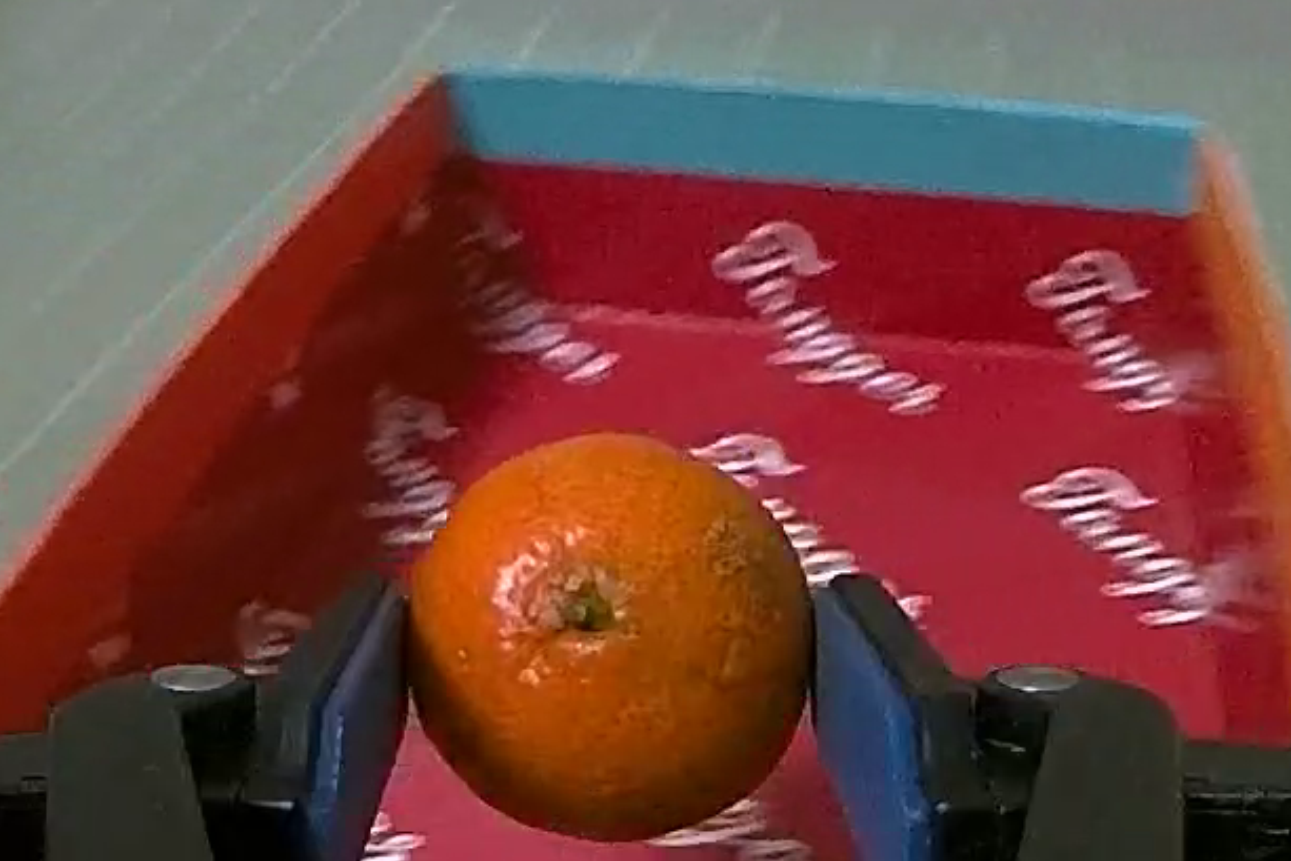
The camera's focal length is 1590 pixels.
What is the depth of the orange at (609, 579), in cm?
13.8
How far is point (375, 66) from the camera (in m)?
0.507
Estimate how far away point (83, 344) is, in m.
0.353
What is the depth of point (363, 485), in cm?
29.8
